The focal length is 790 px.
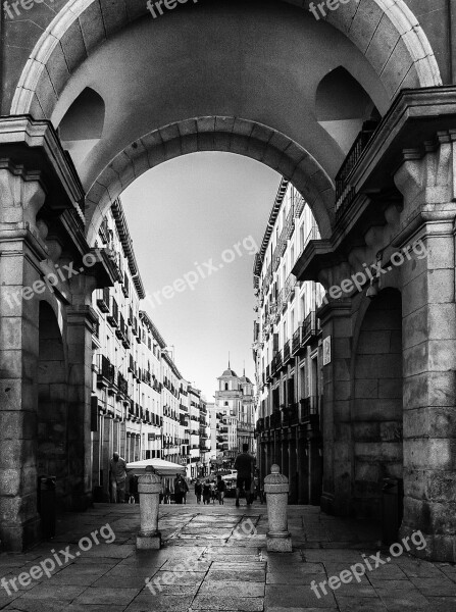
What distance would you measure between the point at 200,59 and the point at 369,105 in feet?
10.6

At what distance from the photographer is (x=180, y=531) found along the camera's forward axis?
12.5 m

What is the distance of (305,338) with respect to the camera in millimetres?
27641

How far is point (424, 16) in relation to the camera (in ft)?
35.9

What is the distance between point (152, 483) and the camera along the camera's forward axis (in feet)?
35.9

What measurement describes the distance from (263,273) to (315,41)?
36.3 m

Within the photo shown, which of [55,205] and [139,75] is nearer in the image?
[55,205]

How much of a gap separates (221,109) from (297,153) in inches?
71.0

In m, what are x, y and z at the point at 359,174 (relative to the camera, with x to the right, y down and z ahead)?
(1.93, -1.93, 11.66)

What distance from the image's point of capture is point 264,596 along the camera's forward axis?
7.82 metres

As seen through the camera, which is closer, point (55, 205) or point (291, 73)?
point (55, 205)

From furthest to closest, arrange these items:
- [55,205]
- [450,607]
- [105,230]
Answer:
[105,230]
[55,205]
[450,607]

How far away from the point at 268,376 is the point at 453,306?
32028mm

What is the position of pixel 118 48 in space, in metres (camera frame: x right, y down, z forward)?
(-1.87, -4.40, 13.57)

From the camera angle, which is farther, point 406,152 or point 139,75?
point 139,75

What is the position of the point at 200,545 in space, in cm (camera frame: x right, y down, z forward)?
(-38, 332, 1102)

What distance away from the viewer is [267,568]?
30.3 ft

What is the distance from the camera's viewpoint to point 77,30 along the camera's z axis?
11.8 meters

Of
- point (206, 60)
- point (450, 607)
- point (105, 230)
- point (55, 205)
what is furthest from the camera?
point (105, 230)

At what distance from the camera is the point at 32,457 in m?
11.0

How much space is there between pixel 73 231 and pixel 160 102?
11.0 ft

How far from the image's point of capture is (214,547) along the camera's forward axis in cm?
1084

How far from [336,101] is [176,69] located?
120 inches
